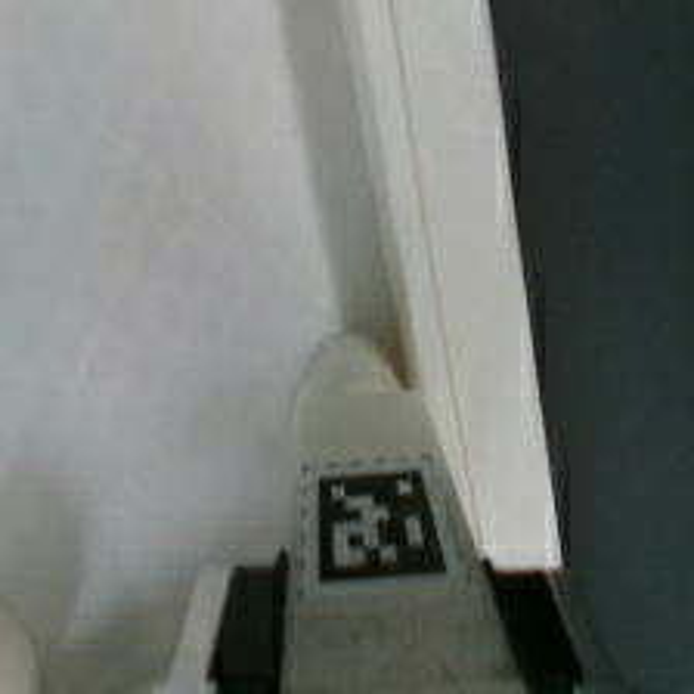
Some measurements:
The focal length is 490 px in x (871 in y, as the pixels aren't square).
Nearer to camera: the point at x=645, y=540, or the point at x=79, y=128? the point at x=79, y=128
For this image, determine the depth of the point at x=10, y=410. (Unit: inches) about 5.2 inches
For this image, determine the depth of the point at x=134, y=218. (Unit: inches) about 5.1 inches
